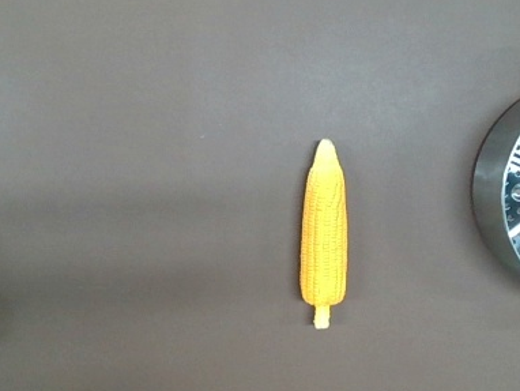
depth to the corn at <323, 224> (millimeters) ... 560
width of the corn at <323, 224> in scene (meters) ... 0.046
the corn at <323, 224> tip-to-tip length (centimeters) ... 20.9
